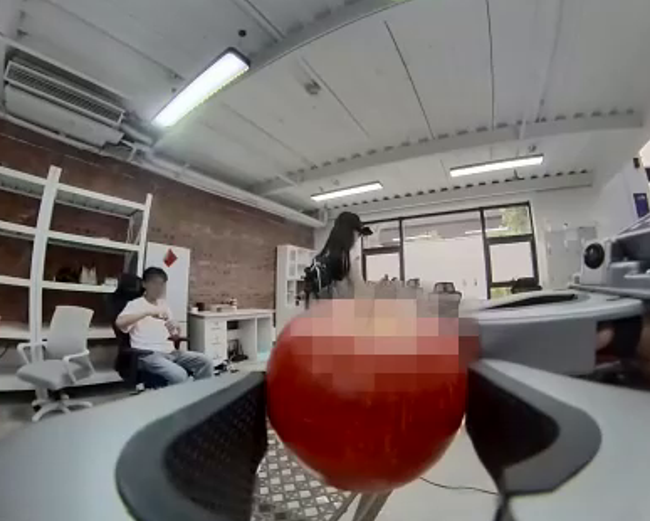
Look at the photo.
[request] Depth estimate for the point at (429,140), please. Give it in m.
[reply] 2.498m
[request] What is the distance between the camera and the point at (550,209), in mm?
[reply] 3127mm
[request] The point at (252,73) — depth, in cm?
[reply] 143.2cm
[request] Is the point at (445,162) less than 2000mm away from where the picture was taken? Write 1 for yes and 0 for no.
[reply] 0
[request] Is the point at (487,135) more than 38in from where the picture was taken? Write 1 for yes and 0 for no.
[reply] 1
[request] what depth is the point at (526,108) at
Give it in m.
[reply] 1.718m
